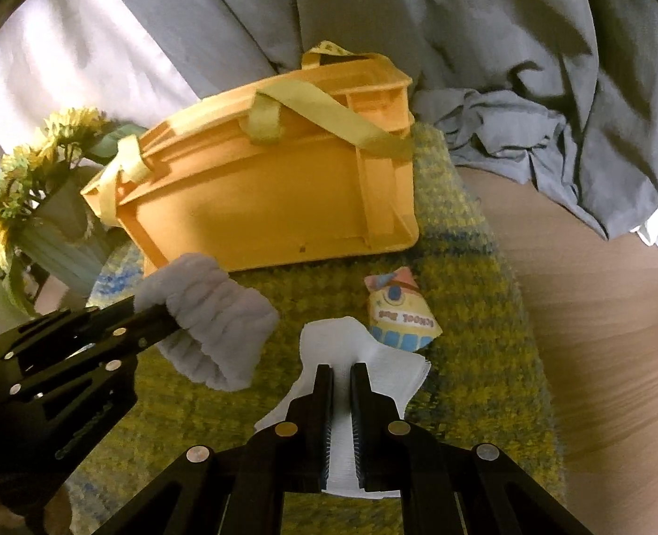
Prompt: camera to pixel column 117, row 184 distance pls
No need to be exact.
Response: 18 cm, roughly.

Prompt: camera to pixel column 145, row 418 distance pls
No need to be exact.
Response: 18 cm, roughly.

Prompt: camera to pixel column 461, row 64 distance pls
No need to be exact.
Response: 29 cm, roughly.

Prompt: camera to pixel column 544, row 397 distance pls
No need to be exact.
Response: 13 cm, roughly.

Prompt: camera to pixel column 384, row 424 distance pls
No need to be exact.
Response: 8 cm, roughly.

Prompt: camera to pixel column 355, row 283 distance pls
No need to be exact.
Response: 23 cm, roughly.

